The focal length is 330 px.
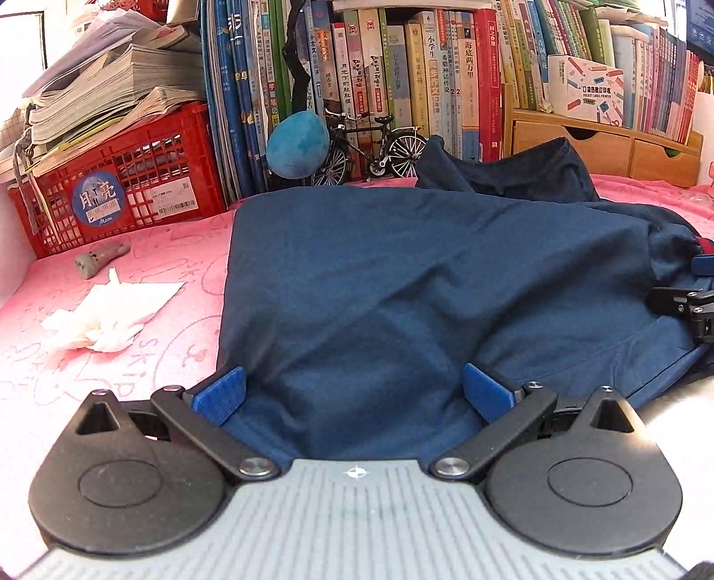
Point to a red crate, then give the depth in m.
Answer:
[121, 187], 0.332 m

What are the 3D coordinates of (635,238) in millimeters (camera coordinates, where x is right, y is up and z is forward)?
(203, 37, 177)

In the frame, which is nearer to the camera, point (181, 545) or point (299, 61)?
point (181, 545)

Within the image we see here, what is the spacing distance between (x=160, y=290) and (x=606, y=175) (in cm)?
58.0

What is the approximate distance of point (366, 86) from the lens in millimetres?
355

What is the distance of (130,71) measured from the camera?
21.7cm

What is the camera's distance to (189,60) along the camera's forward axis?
1.010 feet

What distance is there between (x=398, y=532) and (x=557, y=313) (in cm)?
16.2

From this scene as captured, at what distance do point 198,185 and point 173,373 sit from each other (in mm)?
256

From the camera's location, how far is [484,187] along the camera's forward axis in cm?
30.8

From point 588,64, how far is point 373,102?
0.322m

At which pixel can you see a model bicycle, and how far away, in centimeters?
[384,148], 37.8 centimeters

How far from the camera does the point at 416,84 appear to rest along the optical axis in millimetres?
367

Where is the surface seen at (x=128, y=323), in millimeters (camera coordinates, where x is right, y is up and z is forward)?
(-166, -26, 203)

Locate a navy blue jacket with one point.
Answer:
(402, 276)

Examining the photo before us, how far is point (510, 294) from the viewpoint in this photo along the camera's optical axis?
6.25 inches

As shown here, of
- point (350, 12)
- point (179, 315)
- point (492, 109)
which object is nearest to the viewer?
point (179, 315)

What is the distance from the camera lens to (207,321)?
0.208 m

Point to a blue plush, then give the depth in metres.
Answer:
(299,142), 0.319 metres

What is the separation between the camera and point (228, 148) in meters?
0.342

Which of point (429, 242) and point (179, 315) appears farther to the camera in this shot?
point (179, 315)
